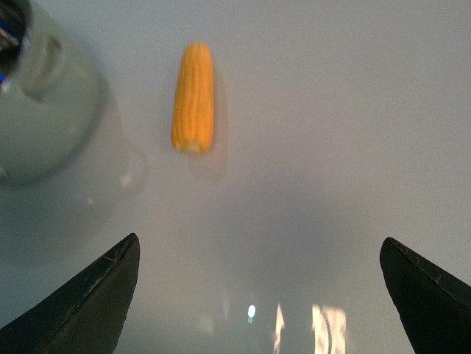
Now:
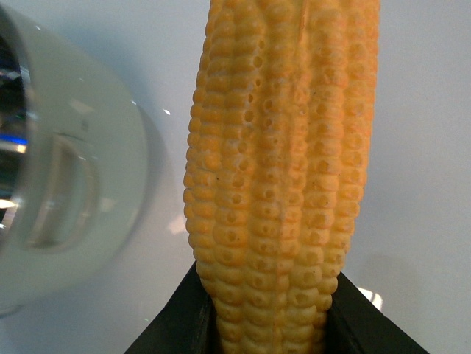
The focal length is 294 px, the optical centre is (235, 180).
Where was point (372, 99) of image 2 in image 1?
moved
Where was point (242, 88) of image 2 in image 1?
moved
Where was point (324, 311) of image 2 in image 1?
on the gripper
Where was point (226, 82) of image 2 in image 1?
moved
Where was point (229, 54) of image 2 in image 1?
moved
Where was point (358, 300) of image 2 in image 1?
on the gripper
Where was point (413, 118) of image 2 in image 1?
[246, 37]
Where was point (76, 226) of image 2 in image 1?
[26, 65]
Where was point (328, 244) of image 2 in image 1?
moved
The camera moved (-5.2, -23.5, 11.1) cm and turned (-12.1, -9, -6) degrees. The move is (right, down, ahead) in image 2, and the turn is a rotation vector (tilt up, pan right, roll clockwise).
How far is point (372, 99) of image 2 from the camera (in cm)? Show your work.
Match in image 1: it moved, so can't triangulate
Estimated depth ≈ 6.7 cm
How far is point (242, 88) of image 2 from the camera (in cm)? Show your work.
Match in image 1: it moved, so can't triangulate
Estimated depth ≈ 6.5 cm
